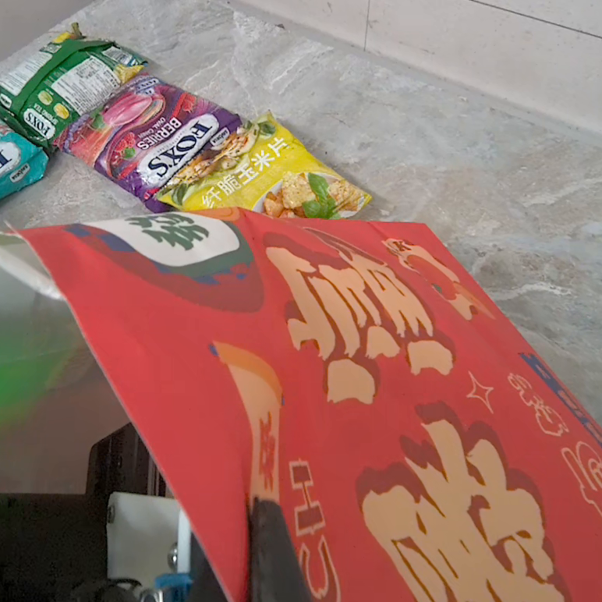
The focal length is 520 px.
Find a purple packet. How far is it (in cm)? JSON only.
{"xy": [157, 123], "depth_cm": 54.3}
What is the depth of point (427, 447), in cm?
17.7
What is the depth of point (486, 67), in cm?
55.0
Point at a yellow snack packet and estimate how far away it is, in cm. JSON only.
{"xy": [260, 171], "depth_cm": 45.9}
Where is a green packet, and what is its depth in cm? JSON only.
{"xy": [58, 87], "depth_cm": 58.3}
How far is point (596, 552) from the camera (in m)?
0.196
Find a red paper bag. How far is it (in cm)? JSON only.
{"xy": [323, 377], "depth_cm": 16.4}
